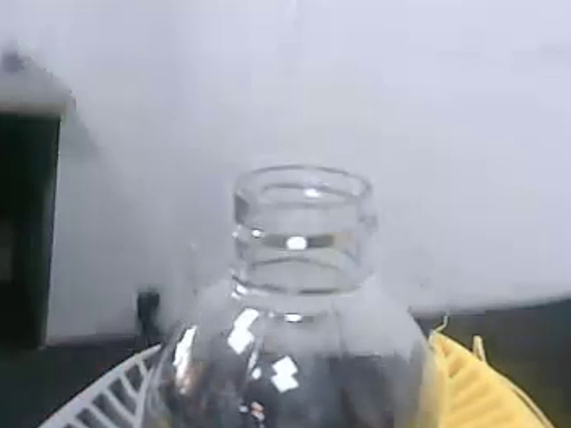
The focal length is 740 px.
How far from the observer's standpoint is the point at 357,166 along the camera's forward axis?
109.1 centimetres

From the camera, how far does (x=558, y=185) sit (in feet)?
2.71

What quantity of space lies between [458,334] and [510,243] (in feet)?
0.98

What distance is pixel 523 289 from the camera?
87.0cm

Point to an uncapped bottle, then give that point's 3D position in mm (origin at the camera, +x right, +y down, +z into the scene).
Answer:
(296,396), at (1, 25, 99)

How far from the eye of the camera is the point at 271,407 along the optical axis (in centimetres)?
9.9

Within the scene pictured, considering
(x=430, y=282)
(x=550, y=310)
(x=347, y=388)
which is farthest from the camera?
(x=430, y=282)

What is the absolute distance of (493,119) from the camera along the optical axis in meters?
0.89

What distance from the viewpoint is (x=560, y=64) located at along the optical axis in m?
0.82

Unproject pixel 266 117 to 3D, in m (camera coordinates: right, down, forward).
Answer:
(-0.032, -0.167, 1.270)

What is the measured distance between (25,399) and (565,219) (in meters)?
0.61

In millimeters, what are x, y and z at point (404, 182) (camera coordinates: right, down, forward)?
(164, -43, 1010)

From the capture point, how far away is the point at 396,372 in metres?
0.10

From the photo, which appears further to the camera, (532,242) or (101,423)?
(532,242)

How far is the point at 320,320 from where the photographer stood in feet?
0.34

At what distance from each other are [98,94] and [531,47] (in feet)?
3.60

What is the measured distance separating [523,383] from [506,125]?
0.41m

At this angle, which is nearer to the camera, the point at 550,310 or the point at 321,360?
the point at 321,360
